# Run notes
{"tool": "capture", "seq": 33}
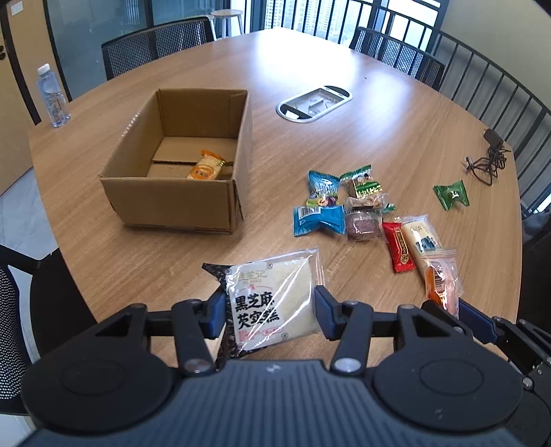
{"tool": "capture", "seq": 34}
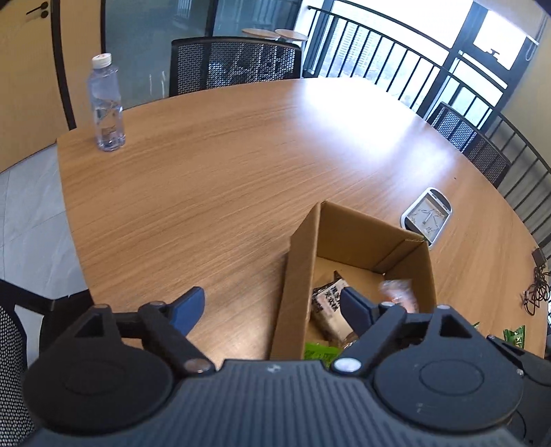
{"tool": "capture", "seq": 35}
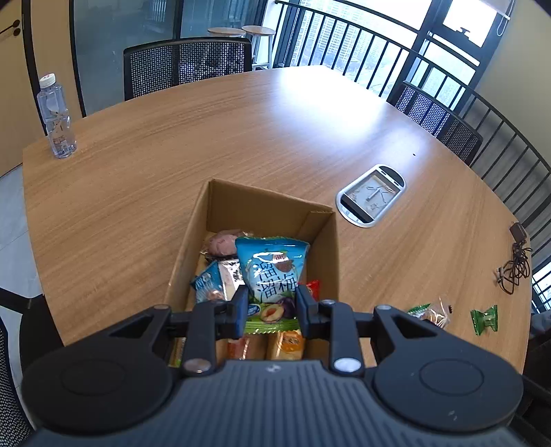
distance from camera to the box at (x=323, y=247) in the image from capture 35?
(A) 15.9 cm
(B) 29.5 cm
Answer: B
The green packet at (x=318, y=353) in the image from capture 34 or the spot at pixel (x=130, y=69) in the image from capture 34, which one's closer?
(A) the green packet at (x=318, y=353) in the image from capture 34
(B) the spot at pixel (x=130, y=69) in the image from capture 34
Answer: A
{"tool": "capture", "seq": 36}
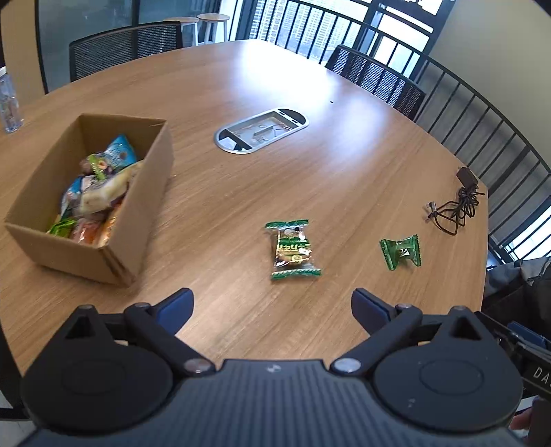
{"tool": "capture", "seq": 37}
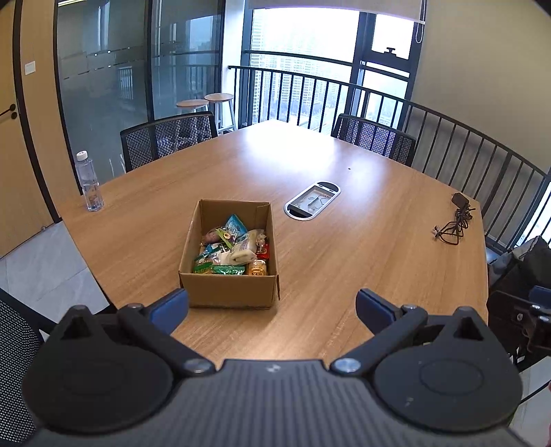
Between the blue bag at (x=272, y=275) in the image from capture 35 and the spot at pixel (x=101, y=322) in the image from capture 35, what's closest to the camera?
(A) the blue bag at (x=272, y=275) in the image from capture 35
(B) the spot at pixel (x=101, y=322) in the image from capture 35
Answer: A
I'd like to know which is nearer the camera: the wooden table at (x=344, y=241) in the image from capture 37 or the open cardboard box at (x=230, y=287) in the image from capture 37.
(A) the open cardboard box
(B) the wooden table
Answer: A
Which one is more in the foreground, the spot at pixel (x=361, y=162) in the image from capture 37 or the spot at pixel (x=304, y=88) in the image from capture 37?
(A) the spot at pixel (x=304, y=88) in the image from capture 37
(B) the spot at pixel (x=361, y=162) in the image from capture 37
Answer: B
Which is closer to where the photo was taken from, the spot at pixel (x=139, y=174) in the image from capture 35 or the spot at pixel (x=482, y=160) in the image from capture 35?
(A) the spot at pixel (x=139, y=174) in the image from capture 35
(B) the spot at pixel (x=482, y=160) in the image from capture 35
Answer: A
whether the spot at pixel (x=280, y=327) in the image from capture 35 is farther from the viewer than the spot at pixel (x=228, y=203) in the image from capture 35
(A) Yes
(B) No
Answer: B
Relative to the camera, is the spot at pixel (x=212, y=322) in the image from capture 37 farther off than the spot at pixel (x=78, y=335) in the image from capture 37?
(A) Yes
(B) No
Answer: A
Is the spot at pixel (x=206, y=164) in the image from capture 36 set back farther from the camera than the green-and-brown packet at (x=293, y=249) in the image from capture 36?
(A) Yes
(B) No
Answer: A
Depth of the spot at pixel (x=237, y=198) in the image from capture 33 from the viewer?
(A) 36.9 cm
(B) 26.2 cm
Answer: B
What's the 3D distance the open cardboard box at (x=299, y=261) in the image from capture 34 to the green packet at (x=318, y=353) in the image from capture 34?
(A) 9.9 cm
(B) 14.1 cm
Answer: A
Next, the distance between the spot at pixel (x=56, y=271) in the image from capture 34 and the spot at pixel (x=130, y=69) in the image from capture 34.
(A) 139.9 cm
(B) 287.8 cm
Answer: A
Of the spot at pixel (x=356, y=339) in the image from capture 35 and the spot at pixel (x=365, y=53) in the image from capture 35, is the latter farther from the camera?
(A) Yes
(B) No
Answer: A
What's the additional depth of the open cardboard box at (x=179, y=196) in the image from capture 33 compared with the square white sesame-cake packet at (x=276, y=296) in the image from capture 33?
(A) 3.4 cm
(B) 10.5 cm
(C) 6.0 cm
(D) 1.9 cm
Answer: B
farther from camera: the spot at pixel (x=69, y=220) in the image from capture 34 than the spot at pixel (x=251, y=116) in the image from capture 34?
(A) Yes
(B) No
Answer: B
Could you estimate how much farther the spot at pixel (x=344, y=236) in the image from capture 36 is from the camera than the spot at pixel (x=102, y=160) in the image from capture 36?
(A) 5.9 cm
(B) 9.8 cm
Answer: B
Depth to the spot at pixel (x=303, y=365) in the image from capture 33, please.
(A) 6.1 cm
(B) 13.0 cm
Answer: A
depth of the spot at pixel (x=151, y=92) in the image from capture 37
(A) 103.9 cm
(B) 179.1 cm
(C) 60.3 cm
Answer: B
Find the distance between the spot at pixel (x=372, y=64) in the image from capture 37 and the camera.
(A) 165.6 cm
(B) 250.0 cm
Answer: A
